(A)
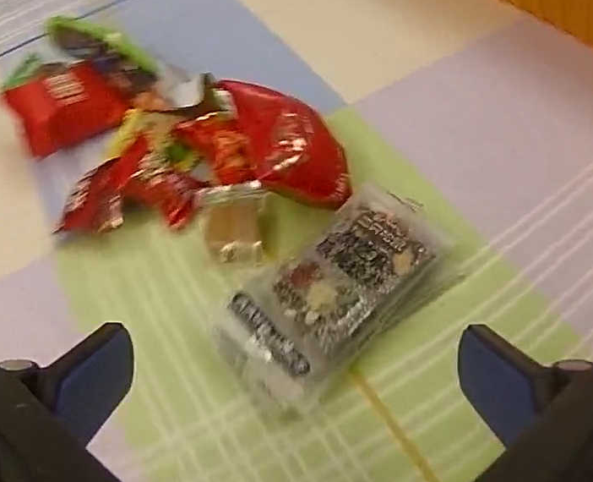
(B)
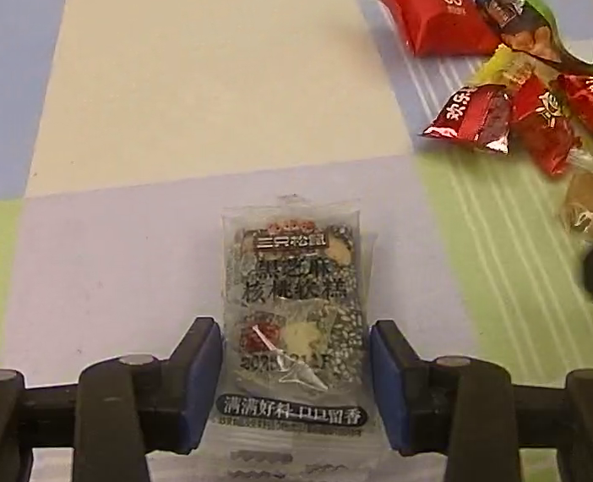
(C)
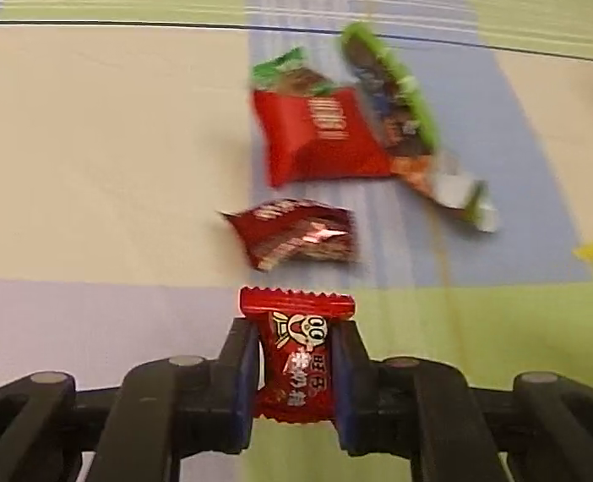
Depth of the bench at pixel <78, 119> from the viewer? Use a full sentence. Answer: The estimated depth of the bench at pixel <78, 119> from the camera is 27.5 cm.
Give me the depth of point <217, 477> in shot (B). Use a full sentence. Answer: Relative to the camera, point <217, 477> in shot (B) sits at a depth of 15.5 cm.
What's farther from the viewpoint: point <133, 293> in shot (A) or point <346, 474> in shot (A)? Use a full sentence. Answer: When point <133, 293> in shot (A) and point <346, 474> in shot (A) are compared by camera distance, the farther is point <133, 293> in shot (A).
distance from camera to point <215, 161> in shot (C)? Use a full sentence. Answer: Measured from the camera, point <215, 161> in shot (C) is 27.0 cm away.
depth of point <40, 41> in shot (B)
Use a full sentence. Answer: The estimated depth of point <40, 41> in shot (B) from the camera is 27.3 cm.
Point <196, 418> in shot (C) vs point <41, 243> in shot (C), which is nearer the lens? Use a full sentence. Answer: In the comparison between point <196, 418> in shot (C) and point <41, 243> in shot (C), the closer to the camera is point <196, 418> in shot (C).
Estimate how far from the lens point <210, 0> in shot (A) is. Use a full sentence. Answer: Looking through the camera, point <210, 0> in shot (A) is about 36.3 cm away.
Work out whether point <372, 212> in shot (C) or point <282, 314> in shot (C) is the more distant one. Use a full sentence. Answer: When point <372, 212> in shot (C) and point <282, 314> in shot (C) are compared by camera distance, the farther is point <372, 212> in shot (C).
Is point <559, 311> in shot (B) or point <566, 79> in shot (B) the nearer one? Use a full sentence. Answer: Of point <559, 311> in shot (B) and point <566, 79> in shot (B), the one in front from the camera's view is point <559, 311> in shot (B).
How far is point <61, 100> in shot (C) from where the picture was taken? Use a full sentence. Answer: The camera's distance to point <61, 100> in shot (C) comes out to 28.3 cm.
